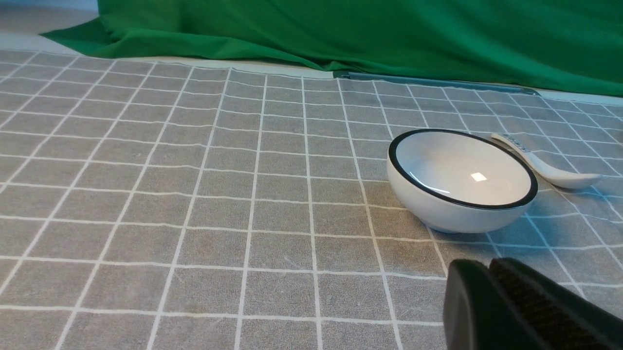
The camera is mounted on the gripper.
distance from the black-rimmed white bowl at column 462, row 180 to the small printed spoon at column 550, row 167 is roughly 137 mm
The real width of the black-rimmed white bowl is roughly 110 mm.
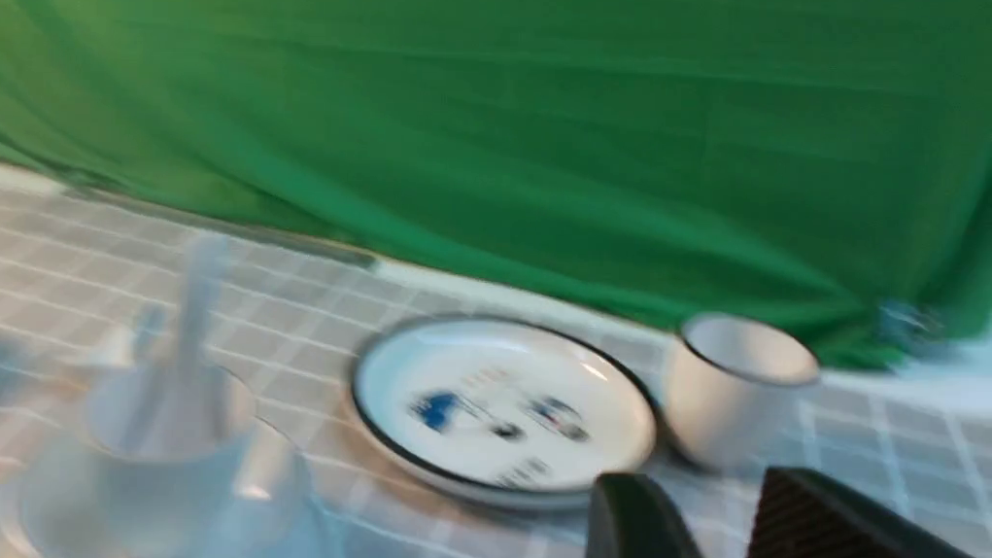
distance from the black-rimmed cup at column 735, row 388 to the cartoon plate at column 506, row 410 is roughly 133 mm
The real width of the black-rimmed cup is roughly 74 mm.
